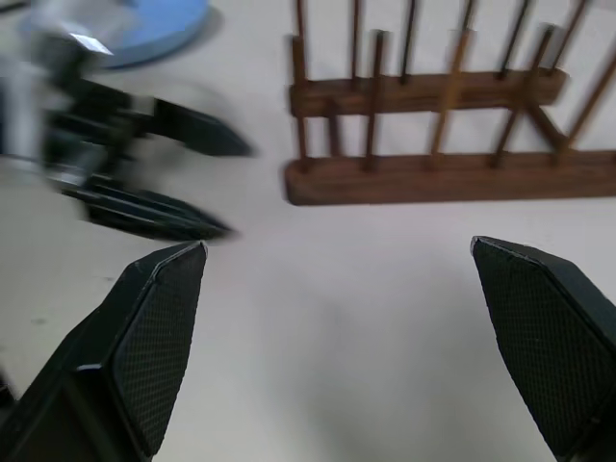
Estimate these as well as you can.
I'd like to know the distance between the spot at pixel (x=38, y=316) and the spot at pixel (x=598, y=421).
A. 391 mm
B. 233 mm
B
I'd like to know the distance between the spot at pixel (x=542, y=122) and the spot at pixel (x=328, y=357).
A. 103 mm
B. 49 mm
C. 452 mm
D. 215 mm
D
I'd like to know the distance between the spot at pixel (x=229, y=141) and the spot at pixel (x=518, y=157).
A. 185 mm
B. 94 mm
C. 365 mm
A
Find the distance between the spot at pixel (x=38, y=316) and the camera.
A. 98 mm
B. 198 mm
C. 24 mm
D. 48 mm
B
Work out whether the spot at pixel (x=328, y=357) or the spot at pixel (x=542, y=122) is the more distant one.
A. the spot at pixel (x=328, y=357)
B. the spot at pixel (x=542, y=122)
B
